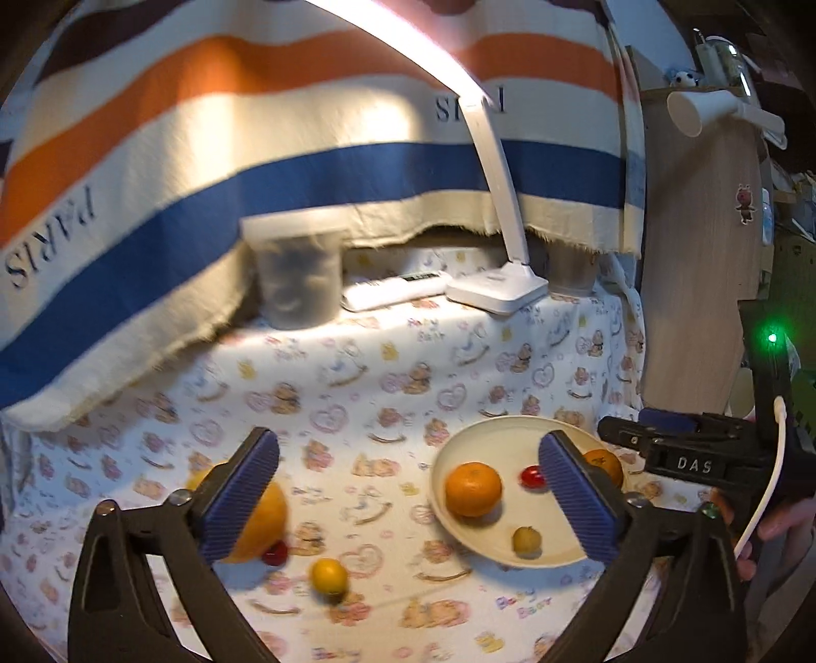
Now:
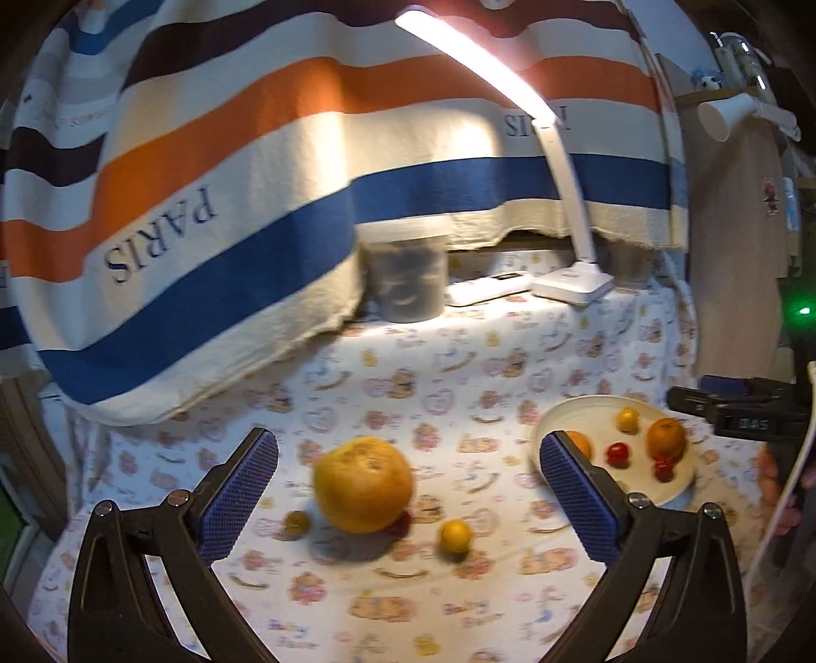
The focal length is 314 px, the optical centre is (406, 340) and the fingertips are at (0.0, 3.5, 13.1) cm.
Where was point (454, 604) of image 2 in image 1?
[325, 649]
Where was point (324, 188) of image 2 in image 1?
[195, 181]
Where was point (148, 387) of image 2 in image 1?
[46, 394]
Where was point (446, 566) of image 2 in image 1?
[320, 607]
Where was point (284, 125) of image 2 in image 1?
[163, 113]
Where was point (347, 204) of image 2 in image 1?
[229, 198]
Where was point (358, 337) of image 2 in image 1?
[235, 346]
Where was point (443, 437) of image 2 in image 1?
[336, 456]
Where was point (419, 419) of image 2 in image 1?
[309, 436]
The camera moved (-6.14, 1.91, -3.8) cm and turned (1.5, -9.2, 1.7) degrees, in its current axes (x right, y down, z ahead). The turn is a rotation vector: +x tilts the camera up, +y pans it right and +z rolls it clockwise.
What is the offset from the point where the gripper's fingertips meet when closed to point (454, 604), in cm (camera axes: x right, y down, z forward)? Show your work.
Same point in image 1: (325, 649)
Lens distortion: too large to triangulate
Estimated depth ≈ 16.3 cm
Right of the camera ≈ 3.5 cm
Down from the camera ≈ 18.8 cm
Offset = (right, down, depth) - fingertips = (3.5, 18.8, 16.3) - (0.0, 3.5, 13.1) = (3.5, 15.3, 3.2) cm
Is that point where the fingertips would close? no
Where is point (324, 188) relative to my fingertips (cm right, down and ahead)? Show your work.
Same point in image 1: (195, 181)
Lens distortion: too large to triangulate
Estimated depth ≈ 23.7 cm
Right of the camera ≈ -7.0 cm
Down from the camera ≈ -12.9 cm
Offset = (right, down, depth) - fingertips = (-7.0, -12.9, 23.7) - (0.0, 3.5, 13.1) = (-7.0, -16.4, 10.6) cm
Is that point where the fingertips would close? no
